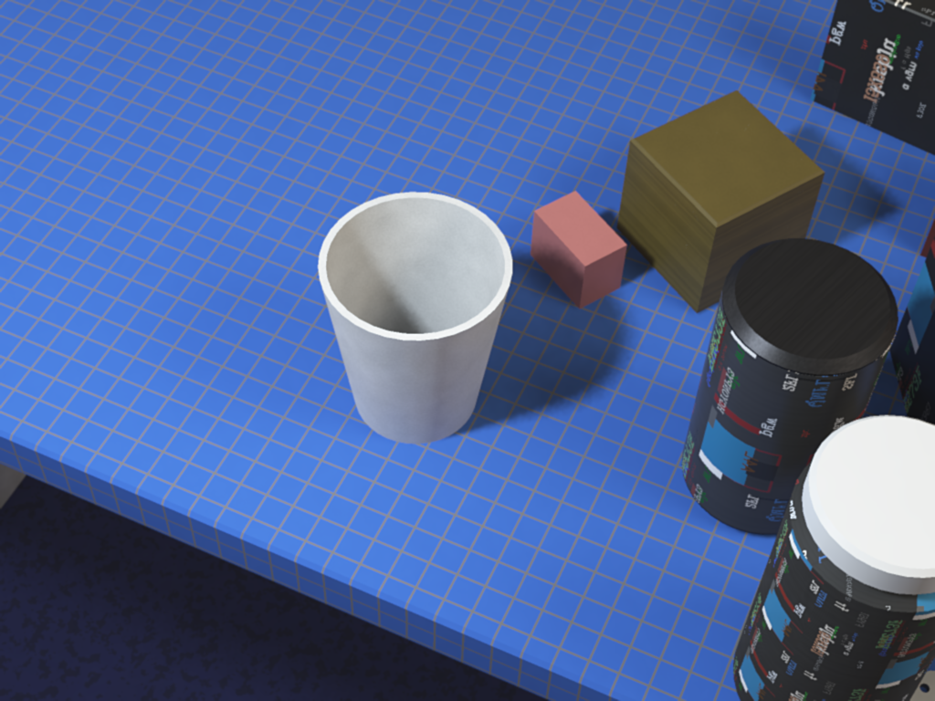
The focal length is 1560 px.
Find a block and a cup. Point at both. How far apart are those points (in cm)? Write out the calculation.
Block: at (714, 193), depth ≈ 69.7 cm
Cup: at (415, 290), depth ≈ 69.2 cm
Difference across the image ≈ 14.0 cm
Depth difference = 69.7 - 69.2 = 0.5 cm
Straight-line distance = √(difference across the image² + depth difference²) = √(14.0² + 0.5²) = 14.0 cm
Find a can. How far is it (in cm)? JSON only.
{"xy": [782, 374], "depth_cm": 57.3}
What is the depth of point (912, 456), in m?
0.516
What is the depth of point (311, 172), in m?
0.785
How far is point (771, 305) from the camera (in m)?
0.583
